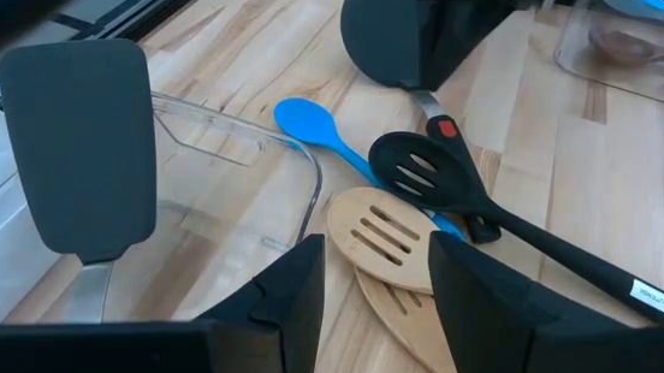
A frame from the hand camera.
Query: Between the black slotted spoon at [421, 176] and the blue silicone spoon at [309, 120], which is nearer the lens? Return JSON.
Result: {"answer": "black slotted spoon"}
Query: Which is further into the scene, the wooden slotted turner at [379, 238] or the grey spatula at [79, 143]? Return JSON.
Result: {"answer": "wooden slotted turner"}
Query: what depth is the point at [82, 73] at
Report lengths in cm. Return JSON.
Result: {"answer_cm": 21.9}
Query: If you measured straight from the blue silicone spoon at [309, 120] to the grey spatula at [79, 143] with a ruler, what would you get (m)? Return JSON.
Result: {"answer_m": 0.178}
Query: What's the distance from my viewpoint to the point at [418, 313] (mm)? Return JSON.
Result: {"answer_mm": 251}
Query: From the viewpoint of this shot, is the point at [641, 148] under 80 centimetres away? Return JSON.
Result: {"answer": true}
